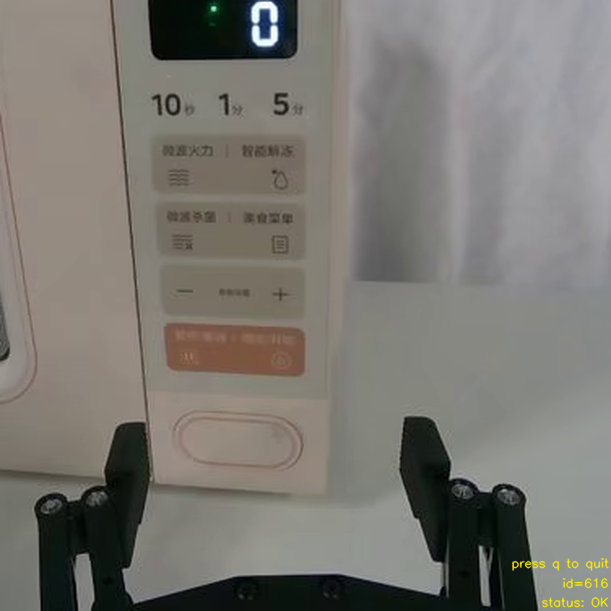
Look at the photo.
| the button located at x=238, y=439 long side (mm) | 56 |
